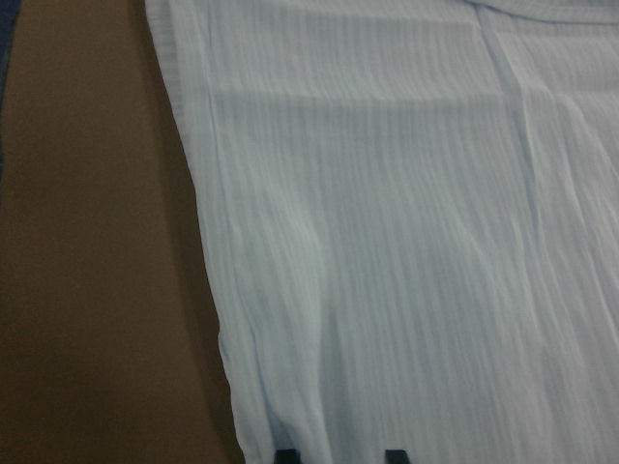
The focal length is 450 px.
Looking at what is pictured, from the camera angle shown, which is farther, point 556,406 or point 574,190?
point 574,190

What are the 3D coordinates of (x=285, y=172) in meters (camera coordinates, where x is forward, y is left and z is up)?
(0.188, 0.010, 0.026)

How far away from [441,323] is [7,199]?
17.4 centimetres

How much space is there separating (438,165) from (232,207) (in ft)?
0.30

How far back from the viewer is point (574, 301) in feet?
0.62

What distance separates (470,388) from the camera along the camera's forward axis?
0.17m

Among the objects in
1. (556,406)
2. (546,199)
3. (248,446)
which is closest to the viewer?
(248,446)

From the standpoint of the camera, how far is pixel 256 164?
0.19 metres

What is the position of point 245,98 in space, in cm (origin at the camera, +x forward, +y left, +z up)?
(19.3, 2.8, 5.9)

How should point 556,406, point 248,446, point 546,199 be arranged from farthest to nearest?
point 546,199 → point 556,406 → point 248,446

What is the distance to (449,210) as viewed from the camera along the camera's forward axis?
0.19m

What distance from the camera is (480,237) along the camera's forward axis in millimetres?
193

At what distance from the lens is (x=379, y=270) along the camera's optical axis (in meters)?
0.18

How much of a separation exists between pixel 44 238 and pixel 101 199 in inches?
0.97

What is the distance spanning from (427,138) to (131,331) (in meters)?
0.15

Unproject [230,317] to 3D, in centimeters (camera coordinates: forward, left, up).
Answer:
(16.7, 2.9, -3.1)

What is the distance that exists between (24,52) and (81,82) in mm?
27

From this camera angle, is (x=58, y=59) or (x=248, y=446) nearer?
(x=248, y=446)

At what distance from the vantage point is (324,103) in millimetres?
199

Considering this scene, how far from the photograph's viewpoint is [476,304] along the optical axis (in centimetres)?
18.3

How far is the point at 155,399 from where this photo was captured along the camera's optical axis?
16.1 centimetres

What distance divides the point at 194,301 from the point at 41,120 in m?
0.10

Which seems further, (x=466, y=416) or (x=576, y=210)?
(x=576, y=210)
